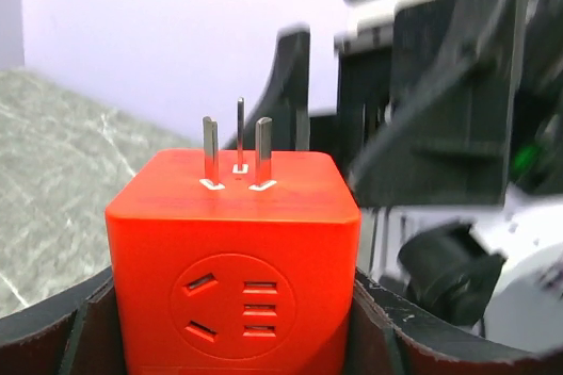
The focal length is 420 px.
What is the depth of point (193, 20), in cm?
64.7
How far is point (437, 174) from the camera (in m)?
0.165
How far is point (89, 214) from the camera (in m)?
0.494
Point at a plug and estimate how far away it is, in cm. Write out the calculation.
Pixel: (232, 281)
Opposite edges: (111, 260), (355, 266)
Span in pixels = √((355 − 111)² + (266 − 260)²) = 244 px
Physical span ≈ 5.5 cm
Distance = focal length × physical span ÷ span in pixels = 420 × 5.5 ÷ 244 = 9.5 cm
